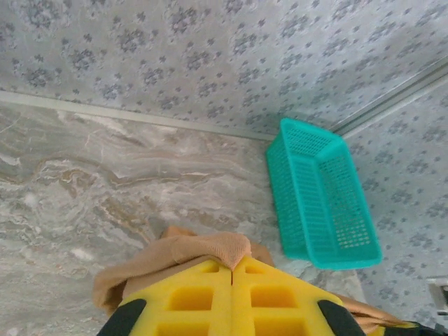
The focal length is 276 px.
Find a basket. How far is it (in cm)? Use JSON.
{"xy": [323, 195], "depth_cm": 78.9}
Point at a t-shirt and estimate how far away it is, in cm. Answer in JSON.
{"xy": [231, 249], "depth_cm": 8.7}
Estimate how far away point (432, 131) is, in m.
0.665
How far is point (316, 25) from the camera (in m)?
0.462
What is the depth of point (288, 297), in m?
0.068
